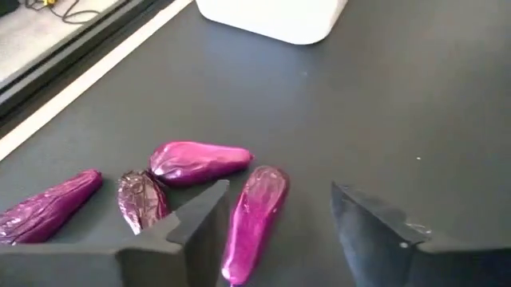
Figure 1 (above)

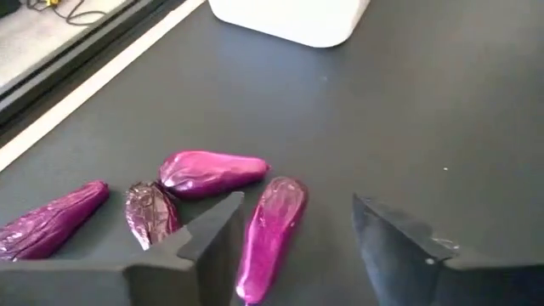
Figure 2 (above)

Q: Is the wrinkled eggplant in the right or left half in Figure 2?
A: left
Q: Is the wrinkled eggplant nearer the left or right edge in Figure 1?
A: left
